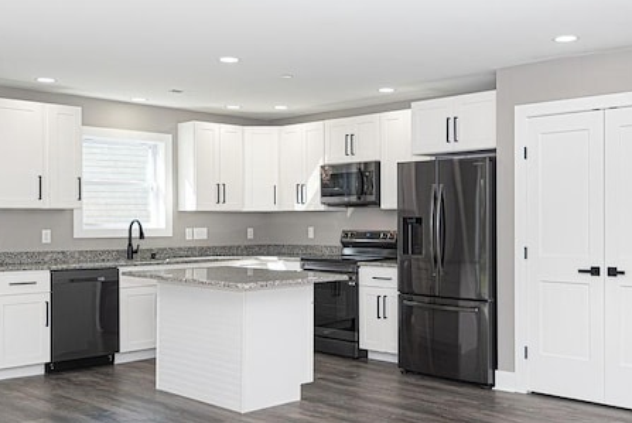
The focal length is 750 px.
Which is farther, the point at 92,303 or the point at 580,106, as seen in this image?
the point at 92,303

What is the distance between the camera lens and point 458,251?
220 inches

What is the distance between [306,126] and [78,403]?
3600 mm

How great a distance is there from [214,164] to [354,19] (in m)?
3.74

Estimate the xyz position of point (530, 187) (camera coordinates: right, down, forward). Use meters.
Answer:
(1.52, -0.17, 5.21)

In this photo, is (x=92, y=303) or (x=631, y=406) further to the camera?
(x=92, y=303)

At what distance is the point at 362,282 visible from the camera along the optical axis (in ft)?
21.8

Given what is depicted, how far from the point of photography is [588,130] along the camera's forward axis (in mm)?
4893

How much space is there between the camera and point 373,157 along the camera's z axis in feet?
22.8

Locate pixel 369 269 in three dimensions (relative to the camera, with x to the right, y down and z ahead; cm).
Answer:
(48, 51, 659)

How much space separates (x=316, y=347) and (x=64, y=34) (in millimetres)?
3673

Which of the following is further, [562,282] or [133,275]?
[133,275]

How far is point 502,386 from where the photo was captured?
537 centimetres

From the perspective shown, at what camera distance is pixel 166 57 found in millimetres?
5284

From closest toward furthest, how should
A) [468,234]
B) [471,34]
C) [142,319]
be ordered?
[471,34] < [468,234] < [142,319]

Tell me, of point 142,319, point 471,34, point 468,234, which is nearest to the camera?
point 471,34

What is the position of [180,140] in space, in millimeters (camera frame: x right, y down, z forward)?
(-1373, -717, 7715)

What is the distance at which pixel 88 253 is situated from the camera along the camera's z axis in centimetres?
704

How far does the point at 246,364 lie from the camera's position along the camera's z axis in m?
4.88

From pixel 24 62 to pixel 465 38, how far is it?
3.15 meters

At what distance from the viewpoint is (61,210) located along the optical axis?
687 centimetres

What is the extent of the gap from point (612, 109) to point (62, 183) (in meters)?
4.54

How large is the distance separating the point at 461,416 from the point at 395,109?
3.54 meters
